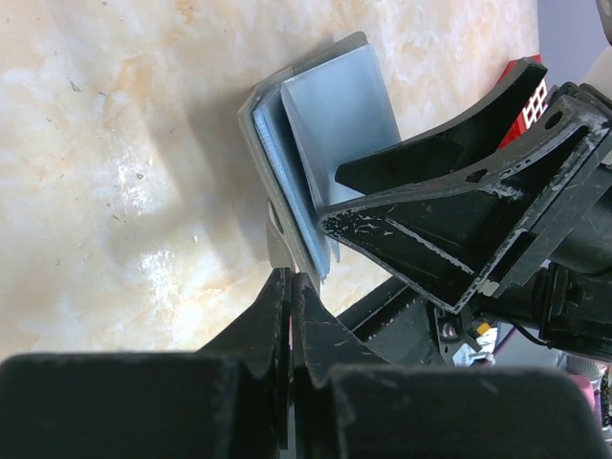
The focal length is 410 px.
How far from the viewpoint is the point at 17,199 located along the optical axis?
0.159 meters

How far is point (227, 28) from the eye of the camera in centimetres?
22.1

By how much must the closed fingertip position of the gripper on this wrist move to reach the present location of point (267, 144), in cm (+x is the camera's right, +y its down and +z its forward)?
(-1.2, -5.8, 3.7)

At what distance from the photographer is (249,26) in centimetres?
23.1

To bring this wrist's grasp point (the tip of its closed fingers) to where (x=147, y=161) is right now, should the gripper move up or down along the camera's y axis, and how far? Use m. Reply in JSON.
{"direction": "up", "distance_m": 0.052}

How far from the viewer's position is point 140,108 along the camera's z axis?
0.191m

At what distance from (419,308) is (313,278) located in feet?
0.646

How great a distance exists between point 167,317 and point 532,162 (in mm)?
178

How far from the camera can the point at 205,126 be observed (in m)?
0.216

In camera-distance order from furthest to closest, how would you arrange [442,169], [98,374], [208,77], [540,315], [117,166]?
[540,315]
[442,169]
[208,77]
[117,166]
[98,374]

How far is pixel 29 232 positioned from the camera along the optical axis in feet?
0.534

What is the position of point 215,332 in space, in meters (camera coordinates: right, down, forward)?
(-0.051, 0.058, 0.230)

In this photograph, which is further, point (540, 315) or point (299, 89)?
point (540, 315)

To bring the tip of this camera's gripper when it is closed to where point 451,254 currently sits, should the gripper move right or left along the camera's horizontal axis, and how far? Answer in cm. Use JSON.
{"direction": "right", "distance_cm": 7.3}

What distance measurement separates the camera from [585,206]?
17.1cm

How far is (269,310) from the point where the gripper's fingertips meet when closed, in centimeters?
4.7

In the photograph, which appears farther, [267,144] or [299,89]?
[299,89]

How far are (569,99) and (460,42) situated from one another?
0.281m

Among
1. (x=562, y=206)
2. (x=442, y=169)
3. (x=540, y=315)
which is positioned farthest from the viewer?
(x=540, y=315)

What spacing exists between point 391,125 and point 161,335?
0.194 meters

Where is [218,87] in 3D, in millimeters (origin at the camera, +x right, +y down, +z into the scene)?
(-47, -76, 220)

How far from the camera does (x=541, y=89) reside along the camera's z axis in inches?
18.63

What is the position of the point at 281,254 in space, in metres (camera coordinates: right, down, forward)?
(-0.015, 0.015, 0.243)

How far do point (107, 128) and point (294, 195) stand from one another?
0.294ft

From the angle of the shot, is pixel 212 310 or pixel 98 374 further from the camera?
pixel 212 310

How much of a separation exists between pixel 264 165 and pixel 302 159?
2.4cm

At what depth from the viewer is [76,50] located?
170 mm
